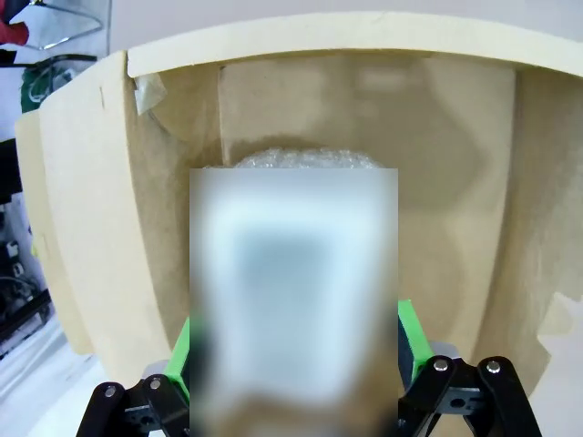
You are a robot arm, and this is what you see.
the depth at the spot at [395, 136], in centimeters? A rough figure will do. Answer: 18 cm
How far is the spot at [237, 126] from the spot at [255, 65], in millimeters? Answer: 39 mm
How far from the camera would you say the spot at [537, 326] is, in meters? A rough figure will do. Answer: 0.13 m
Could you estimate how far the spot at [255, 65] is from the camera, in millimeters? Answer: 177 mm
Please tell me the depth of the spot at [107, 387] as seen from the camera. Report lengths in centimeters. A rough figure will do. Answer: 9 cm
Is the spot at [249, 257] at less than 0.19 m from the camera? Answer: yep
